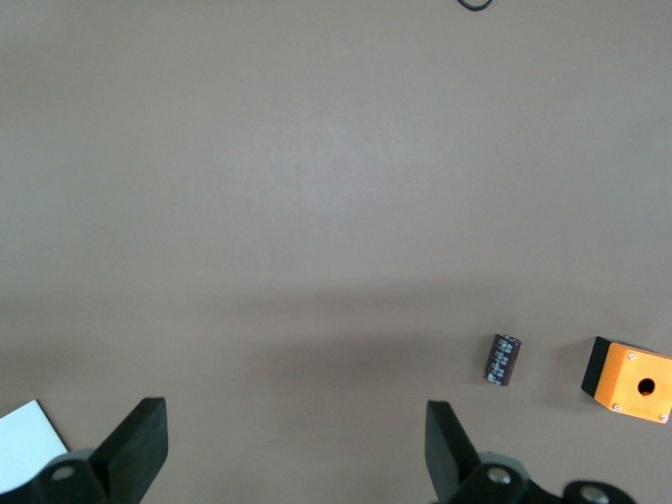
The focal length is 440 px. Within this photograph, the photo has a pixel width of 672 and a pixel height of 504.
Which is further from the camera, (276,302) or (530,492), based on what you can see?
(276,302)

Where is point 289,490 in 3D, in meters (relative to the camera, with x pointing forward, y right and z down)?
(0.611, -0.064, 0.332)

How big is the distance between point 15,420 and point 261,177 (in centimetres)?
44.1

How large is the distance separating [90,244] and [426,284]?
45.1 cm

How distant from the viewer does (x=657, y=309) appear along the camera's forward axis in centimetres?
58.4

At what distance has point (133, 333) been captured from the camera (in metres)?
0.59

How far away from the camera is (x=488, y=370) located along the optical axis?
1.902ft

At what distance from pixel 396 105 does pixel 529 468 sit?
20.46 inches

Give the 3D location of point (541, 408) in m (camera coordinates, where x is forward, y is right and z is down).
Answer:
(0.597, 0.277, 0.211)

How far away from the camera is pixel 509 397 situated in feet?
1.96

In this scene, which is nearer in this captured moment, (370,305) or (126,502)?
(126,502)

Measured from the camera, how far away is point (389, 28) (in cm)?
55.7

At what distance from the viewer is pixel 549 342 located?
0.59 m

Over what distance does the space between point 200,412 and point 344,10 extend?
56.2cm

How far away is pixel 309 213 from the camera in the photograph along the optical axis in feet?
1.90

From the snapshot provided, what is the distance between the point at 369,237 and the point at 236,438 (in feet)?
1.09

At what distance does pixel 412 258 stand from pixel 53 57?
53.6 cm

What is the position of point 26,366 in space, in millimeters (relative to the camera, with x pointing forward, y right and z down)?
(599, -427, 158)

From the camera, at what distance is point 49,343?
1.957 feet

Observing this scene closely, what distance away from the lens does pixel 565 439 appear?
1.969ft
